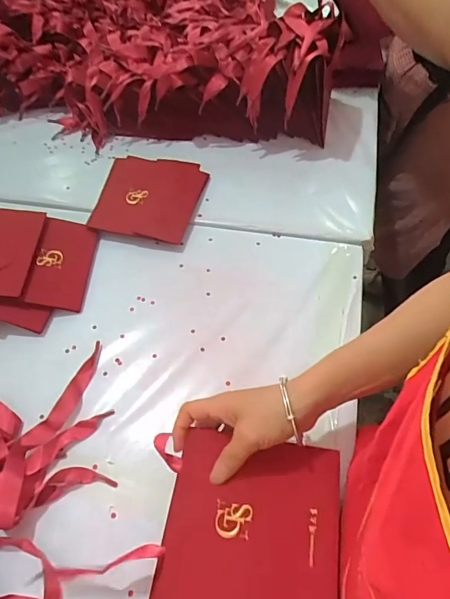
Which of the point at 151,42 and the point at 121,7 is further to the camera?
the point at 121,7

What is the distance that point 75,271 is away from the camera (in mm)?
564

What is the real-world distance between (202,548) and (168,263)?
1.143 ft

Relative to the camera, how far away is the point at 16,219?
0.568 meters

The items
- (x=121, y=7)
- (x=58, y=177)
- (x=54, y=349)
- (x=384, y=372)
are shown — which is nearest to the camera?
(x=384, y=372)

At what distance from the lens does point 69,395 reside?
479 millimetres

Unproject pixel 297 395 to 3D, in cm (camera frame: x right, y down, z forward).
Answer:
(6.0, 8.0, 34.8)

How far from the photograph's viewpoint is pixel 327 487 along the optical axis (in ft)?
1.200

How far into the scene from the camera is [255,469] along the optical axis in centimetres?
37.2

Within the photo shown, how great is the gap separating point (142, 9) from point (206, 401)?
822mm

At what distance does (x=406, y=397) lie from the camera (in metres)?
0.296

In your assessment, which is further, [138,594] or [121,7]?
[121,7]

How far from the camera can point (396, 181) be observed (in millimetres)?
819

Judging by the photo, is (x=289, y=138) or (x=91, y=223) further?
(x=289, y=138)

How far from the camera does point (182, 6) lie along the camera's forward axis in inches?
29.33

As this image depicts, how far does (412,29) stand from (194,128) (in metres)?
0.342

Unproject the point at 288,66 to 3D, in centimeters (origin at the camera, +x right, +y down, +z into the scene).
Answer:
(8.8, -32.4, 58.7)

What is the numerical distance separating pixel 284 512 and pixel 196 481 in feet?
0.259

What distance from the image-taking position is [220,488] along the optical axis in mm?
365

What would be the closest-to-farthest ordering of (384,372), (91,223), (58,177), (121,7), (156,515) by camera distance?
1. (384,372)
2. (156,515)
3. (91,223)
4. (58,177)
5. (121,7)

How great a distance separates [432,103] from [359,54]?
0.158 meters

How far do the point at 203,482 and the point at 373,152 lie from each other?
0.559 m

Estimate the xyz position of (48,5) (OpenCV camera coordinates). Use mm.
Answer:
(-341, -569, 817)
